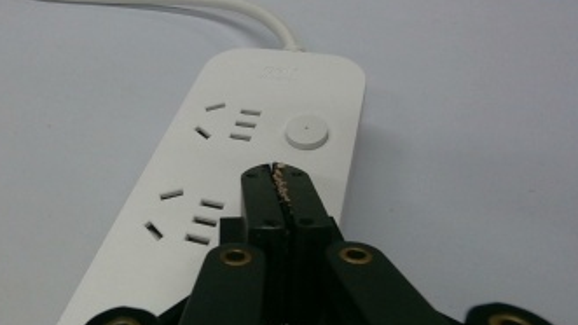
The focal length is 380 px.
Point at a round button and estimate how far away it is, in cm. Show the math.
Position in the image: (308, 131)
Edge pixels: (285, 131), (327, 131)
Size in pixels = 327 - 285 = 42 px
Real size ≈ 1.4 cm
Depth = focal length × real size / size in pixels = 380 × 1.4 / 42 = 12.7 cm
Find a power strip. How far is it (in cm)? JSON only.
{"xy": [219, 166], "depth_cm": 12.6}
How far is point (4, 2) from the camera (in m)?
0.297
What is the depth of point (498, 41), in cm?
19.6
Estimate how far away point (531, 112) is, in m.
0.165
